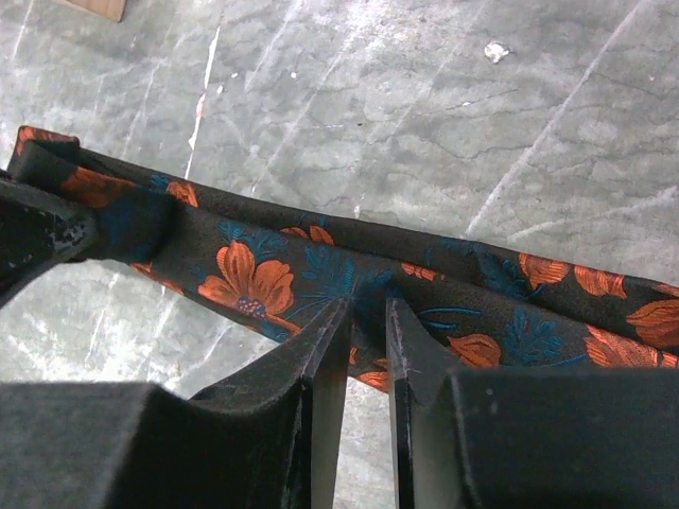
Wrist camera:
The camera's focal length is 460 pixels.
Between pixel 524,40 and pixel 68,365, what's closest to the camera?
pixel 524,40
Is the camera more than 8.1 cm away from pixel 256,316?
yes
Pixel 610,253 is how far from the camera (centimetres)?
12.4
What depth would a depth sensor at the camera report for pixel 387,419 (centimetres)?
16.0
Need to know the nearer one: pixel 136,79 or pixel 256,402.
pixel 256,402
